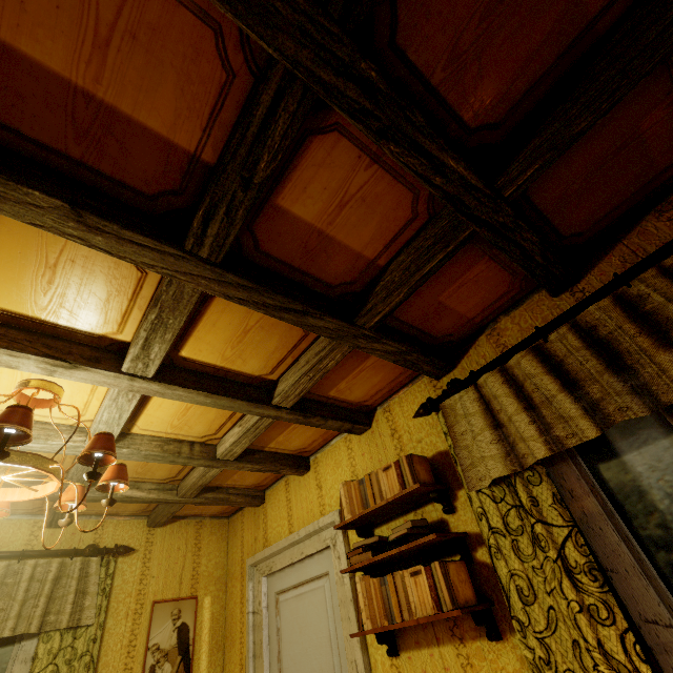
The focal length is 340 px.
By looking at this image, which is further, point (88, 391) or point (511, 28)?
point (88, 391)

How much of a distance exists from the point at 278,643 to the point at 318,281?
309 centimetres

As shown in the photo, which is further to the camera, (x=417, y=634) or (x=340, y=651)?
(x=340, y=651)

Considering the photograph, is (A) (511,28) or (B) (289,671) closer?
(A) (511,28)

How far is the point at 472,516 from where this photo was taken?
1.84 metres

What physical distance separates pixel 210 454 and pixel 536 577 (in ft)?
7.11

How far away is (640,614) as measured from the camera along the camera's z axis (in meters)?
1.24

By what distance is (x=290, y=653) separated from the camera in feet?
8.70

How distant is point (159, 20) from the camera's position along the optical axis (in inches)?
35.1

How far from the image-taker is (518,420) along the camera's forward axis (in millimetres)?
1581

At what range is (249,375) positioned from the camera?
2.09m

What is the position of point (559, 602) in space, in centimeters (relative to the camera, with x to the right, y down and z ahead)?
(88, 105, 133)

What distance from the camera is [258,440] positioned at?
274 centimetres

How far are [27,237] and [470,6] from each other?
166 cm

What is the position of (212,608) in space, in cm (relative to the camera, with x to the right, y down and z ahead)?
(-126, 277, 343)

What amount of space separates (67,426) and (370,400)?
2019 mm

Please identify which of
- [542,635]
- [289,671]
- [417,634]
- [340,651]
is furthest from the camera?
[289,671]

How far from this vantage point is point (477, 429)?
1.72m

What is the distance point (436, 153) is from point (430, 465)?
177 cm

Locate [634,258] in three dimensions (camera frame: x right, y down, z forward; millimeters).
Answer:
(1431, -376, 1615)

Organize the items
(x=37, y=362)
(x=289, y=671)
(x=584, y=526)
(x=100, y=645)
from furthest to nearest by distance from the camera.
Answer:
(x=100, y=645) → (x=289, y=671) → (x=37, y=362) → (x=584, y=526)

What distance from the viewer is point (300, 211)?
4.44ft

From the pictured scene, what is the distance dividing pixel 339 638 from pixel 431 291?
8.03 feet
